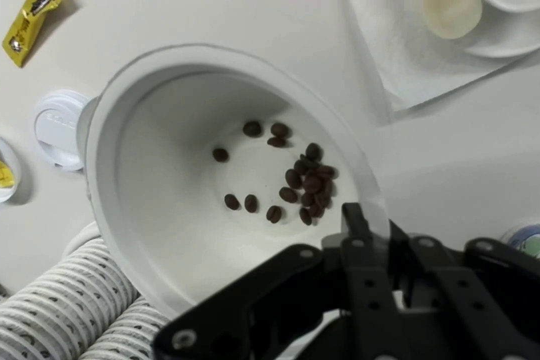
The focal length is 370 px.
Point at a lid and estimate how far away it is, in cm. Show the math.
Location: (60, 105)
Opposite edges: (54, 165), (61, 89)
Apparent size = √((61 − 54)² + (165 − 89)²) = 76 px
True size ≈ 8.2 cm
Distance = focal length × true size / apparent size = 370 × 8.2 / 76 = 39.9 cm
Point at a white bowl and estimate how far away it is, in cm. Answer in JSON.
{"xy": [180, 99], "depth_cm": 17.3}
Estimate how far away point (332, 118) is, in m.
0.14
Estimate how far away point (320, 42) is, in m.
0.32
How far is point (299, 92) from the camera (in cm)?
13.4
